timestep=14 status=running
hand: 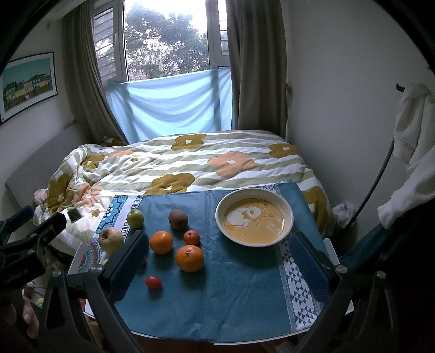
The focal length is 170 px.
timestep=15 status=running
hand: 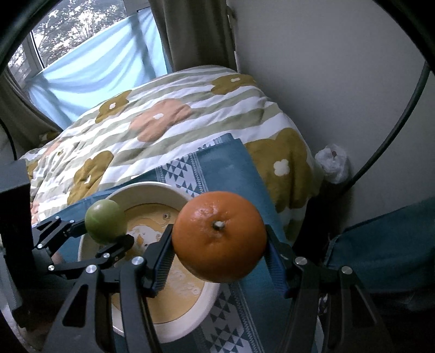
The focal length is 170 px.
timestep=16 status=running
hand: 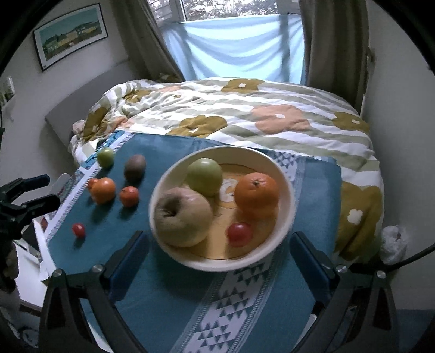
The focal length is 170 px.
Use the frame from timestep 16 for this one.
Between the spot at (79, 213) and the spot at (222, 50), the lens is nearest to the spot at (79, 213).
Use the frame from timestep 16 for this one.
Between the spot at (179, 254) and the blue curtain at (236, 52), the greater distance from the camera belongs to the blue curtain at (236, 52).
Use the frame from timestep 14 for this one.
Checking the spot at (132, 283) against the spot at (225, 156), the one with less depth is the spot at (132, 283).
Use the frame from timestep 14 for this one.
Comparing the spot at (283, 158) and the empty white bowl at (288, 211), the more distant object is the spot at (283, 158).
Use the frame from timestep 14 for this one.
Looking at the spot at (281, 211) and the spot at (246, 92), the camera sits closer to the spot at (281, 211).
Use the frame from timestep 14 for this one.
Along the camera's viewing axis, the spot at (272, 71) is 46.3 inches out.
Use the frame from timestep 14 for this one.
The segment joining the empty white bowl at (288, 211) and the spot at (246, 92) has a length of 50.0 inches.
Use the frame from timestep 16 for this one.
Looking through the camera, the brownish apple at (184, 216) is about 6.7 inches away.
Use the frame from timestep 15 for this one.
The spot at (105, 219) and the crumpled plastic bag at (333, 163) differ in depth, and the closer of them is the spot at (105, 219).
